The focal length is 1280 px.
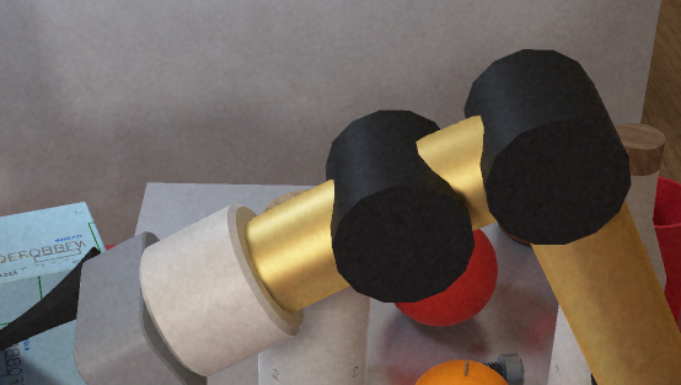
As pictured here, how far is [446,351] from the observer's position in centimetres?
91.6

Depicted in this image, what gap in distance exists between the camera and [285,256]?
1.976ft

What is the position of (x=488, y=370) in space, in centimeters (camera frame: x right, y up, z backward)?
(9.3, -11.2, -80.4)

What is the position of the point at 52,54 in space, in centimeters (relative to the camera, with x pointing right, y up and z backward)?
(-28.2, 13.5, -126.1)

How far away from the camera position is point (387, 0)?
1.252 meters

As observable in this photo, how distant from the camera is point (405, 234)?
582mm

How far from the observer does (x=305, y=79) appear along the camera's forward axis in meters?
1.292

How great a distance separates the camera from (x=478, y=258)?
0.902 m

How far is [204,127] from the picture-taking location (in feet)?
4.310

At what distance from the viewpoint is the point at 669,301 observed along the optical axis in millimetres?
917

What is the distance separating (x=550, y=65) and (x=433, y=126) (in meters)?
0.066

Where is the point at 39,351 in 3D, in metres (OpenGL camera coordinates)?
(-0.171, -0.090, -0.731)

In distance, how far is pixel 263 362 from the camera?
0.846 m
